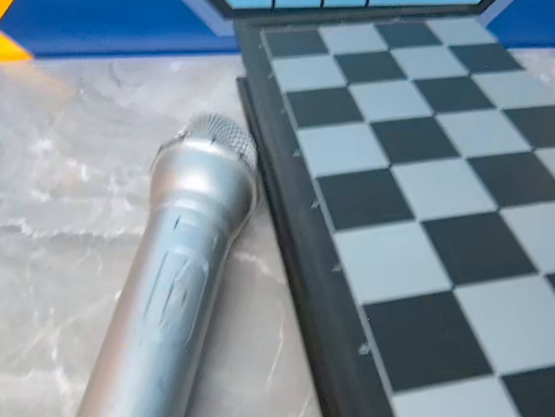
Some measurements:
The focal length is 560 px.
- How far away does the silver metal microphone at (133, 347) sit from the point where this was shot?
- The silver metal microphone at (133, 347) sits about 186mm away.
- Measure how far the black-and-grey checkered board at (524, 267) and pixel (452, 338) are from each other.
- About 47mm.
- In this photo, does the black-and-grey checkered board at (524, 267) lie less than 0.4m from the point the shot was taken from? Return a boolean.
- true
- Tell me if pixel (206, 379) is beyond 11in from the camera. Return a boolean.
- false
